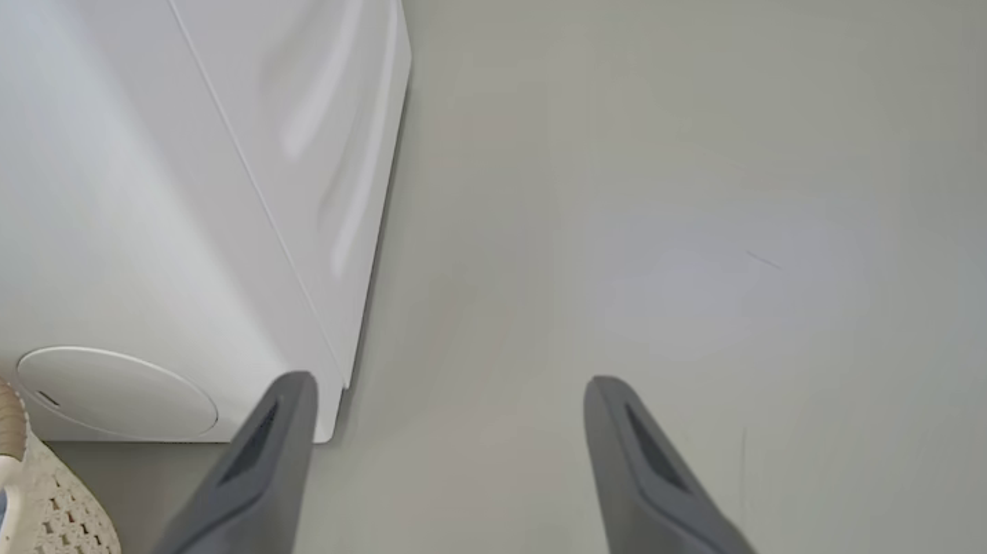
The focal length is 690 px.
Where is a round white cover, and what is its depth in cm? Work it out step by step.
Location: (115, 390)
Edges: (18, 364), (211, 428)
Size in pixels = √((211 - 18)² + (428 - 364)²) = 203 px
Physical size ≈ 10.4 cm
Depth = focal length × physical size / size in pixels = 690 × 10.4 / 203 = 35.3 cm
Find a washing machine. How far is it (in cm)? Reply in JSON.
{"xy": [29, 131], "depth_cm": 22.5}
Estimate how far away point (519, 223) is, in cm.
51.0
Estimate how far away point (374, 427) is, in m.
0.42
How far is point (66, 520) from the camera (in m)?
0.34
